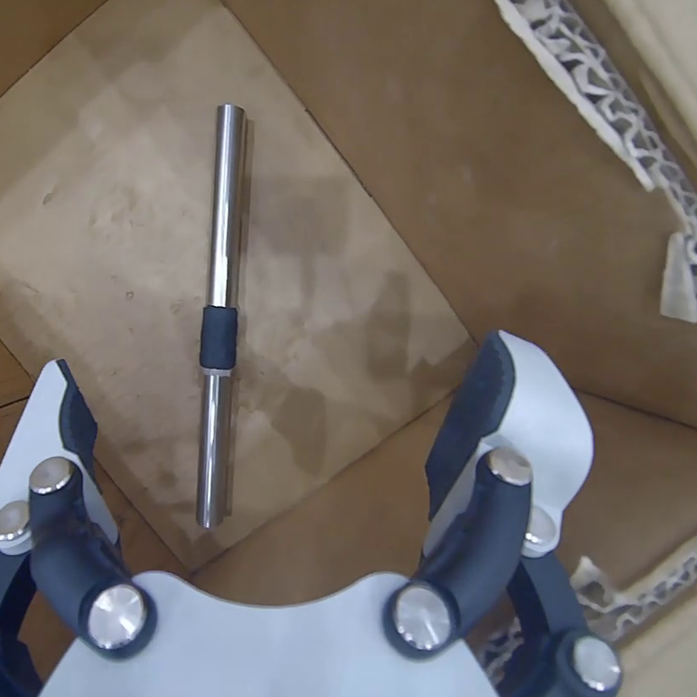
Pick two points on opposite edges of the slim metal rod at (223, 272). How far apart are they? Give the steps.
Real size ≈ 23.8 cm
Edge pixels: (209, 530), (233, 105)
Size in pixels = √((233 − 209)² + (530 − 105)²) = 426 px
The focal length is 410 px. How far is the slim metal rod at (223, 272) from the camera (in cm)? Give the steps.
Distance = focal length × real size ÷ size in pixels = 410 × 23.8 ÷ 426 = 22.9 cm
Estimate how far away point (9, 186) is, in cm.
24.2
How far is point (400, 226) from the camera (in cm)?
22.4
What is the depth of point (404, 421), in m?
0.239
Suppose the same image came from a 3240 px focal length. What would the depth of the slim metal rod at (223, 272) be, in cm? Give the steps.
Distance = focal length × real size ÷ size in pixels = 3240 × 23.8 ÷ 426 = 181.0 cm
